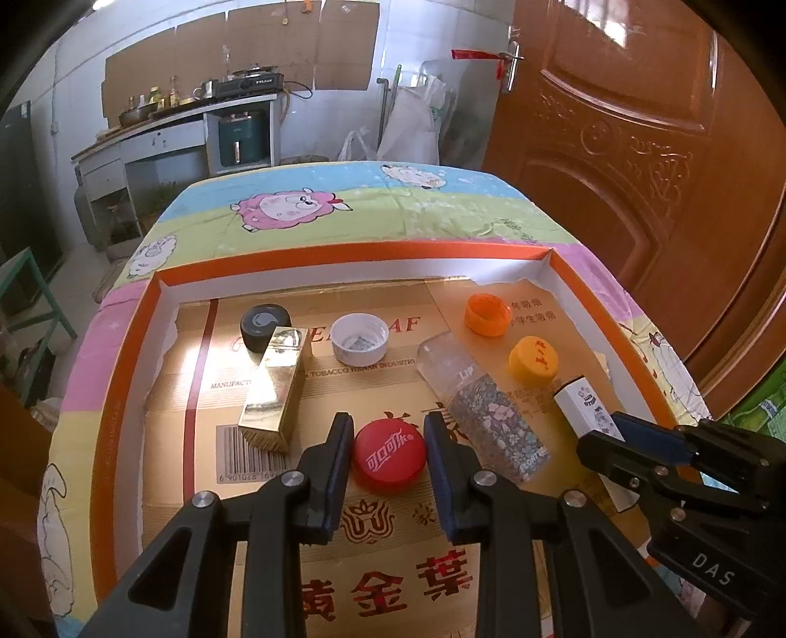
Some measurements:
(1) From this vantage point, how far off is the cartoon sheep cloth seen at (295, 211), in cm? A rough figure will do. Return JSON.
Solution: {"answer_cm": 28}
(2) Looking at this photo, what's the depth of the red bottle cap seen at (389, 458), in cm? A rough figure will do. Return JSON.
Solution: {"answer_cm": 11}
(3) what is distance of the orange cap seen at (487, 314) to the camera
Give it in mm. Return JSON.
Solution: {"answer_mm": 184}
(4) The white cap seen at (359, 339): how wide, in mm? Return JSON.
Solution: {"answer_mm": 30}
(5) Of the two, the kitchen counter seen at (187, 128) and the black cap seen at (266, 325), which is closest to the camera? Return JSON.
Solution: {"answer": "black cap"}
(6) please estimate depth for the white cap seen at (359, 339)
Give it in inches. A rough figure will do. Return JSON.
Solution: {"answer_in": 6}
